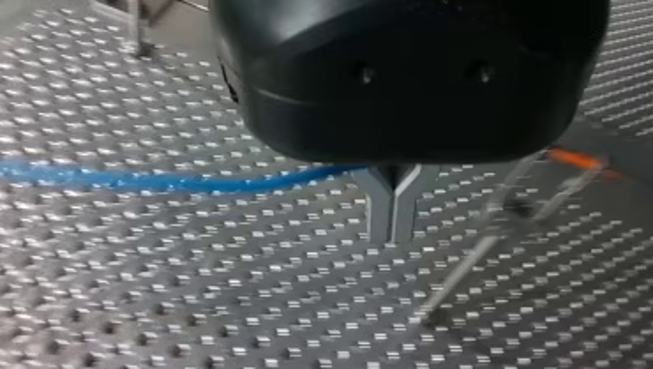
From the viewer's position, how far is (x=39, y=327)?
297 mm

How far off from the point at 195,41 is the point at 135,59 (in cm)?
5.5

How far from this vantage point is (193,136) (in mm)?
405

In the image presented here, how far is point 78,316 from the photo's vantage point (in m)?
0.31

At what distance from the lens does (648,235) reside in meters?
0.46

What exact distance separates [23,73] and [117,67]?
6.4cm

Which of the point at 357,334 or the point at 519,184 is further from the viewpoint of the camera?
the point at 519,184

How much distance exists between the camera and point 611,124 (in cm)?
54.6

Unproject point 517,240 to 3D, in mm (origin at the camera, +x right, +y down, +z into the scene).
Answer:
(151, 45, 418)

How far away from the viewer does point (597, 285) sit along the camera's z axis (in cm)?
41.0

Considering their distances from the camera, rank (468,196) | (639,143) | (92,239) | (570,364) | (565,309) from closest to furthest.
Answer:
(92,239) < (570,364) < (565,309) < (468,196) < (639,143)

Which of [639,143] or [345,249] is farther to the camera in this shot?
[639,143]

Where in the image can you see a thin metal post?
(463, 263)

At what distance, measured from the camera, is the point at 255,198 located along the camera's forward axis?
1.259ft

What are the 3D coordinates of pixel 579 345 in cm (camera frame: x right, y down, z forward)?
(17.9, 11.4, 37.2)

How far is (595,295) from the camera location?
0.40 meters

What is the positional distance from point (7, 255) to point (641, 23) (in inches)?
29.86

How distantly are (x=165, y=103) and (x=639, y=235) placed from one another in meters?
0.41

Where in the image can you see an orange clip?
(576, 159)
